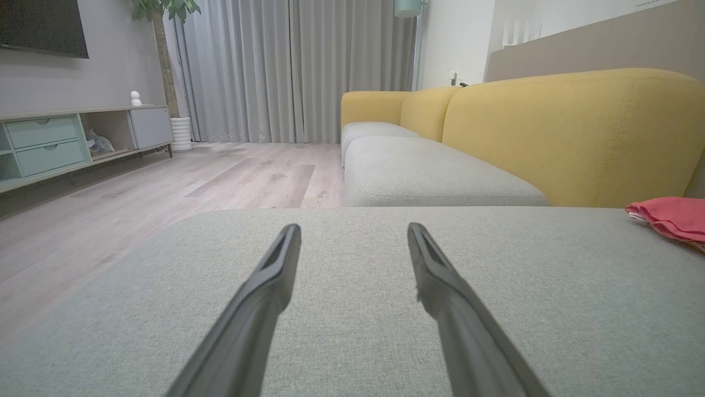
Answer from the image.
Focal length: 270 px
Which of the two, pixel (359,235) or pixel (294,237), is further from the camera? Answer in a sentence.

In this photo, of pixel (359,235) and pixel (294,237), the more distant one is pixel (359,235).

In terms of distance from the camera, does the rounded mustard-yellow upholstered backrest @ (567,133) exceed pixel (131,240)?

no

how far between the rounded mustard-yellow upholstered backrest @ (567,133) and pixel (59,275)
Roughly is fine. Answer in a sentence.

A string stretched from the rounded mustard-yellow upholstered backrest @ (567,133) to pixel (59,275) would measure 67 in.

